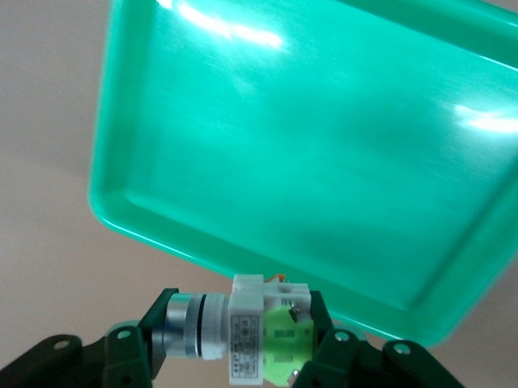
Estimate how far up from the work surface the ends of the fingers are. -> 0.127 meters
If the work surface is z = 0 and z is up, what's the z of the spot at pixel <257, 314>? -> 0.160 meters
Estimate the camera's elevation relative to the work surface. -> 0.252 meters
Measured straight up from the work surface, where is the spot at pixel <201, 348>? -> 0.165 meters
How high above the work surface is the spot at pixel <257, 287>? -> 0.146 meters
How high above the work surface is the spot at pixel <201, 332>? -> 0.162 meters
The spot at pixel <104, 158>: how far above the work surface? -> 0.020 meters
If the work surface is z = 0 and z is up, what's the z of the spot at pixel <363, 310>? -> 0.015 meters
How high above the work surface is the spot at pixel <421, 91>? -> 0.000 meters
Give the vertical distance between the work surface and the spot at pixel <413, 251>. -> 0.000 meters
